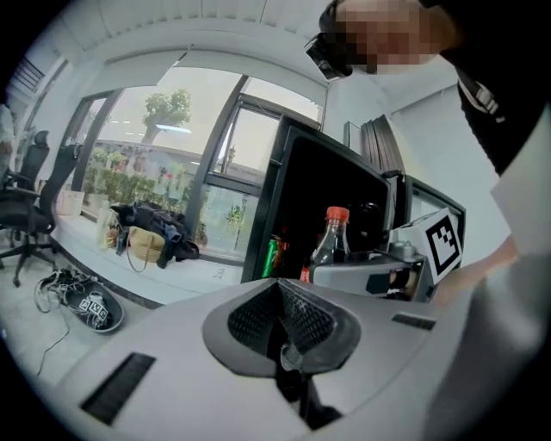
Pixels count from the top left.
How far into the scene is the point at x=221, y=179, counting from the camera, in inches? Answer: Around 38.2 inches.
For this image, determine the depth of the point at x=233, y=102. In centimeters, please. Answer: Around 87.9 centimeters.
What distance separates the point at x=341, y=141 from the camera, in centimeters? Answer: Around 89.8 centimeters.
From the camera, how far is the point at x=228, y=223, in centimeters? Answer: Around 104.4 centimeters.
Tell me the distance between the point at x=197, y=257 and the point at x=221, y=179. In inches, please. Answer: Around 25.8 inches.
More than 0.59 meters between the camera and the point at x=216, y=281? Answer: Yep.
